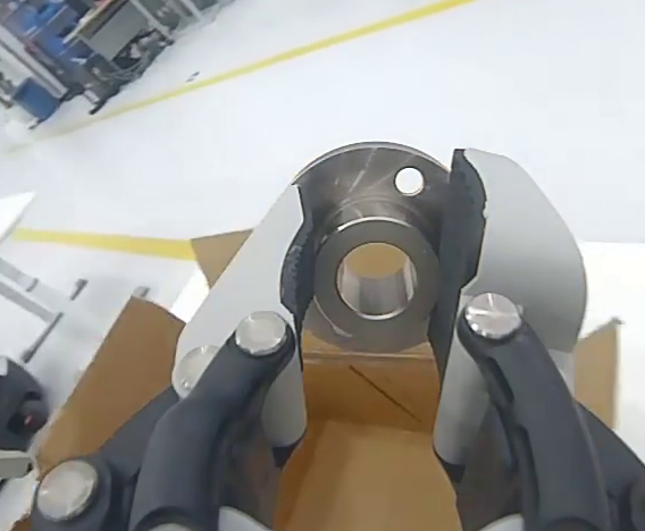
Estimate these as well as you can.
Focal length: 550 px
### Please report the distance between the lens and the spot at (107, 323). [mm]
2472 millimeters

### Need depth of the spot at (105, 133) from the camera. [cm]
443.3 centimeters

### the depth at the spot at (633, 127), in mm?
1343 millimeters

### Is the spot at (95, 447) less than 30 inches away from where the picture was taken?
yes

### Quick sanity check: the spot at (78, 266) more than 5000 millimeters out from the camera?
no

